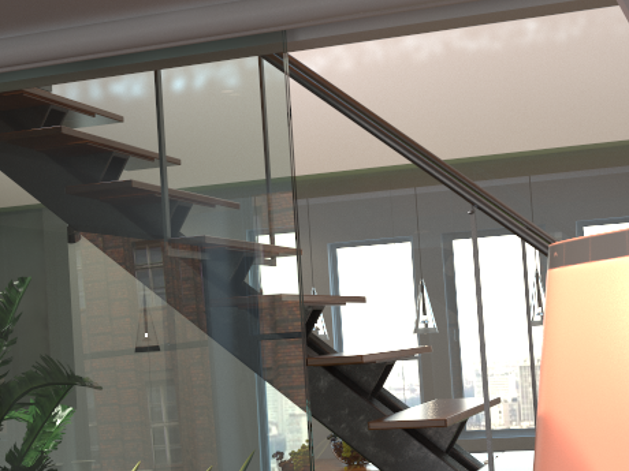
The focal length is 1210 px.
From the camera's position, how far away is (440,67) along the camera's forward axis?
201 inches

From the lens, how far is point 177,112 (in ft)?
9.53

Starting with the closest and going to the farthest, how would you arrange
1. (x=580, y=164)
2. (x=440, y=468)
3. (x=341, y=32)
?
(x=341, y=32) → (x=440, y=468) → (x=580, y=164)

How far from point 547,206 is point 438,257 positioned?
20.1 inches

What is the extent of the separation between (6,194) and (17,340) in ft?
1.20

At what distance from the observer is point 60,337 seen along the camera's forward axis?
9.74 ft

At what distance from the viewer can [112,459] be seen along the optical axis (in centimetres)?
291

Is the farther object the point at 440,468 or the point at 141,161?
the point at 440,468

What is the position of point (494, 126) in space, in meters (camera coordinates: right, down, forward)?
(0.74, -0.45, 5.02)

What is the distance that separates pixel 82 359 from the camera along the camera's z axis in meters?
2.95

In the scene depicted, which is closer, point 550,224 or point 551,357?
point 551,357

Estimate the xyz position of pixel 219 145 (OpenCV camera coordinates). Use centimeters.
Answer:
(-22, -21, 286)

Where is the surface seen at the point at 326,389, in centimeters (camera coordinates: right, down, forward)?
(3, 42, 327)

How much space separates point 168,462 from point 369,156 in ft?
8.34

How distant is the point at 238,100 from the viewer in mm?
2856

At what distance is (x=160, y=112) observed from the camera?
292 cm

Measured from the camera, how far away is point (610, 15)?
16.0 ft

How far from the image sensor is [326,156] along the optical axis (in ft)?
17.2

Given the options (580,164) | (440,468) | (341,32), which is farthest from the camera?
(580,164)

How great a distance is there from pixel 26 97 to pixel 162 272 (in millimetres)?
576

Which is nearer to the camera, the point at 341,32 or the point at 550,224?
the point at 341,32

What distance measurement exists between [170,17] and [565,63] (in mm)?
2525

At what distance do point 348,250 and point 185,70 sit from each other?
2.51 m
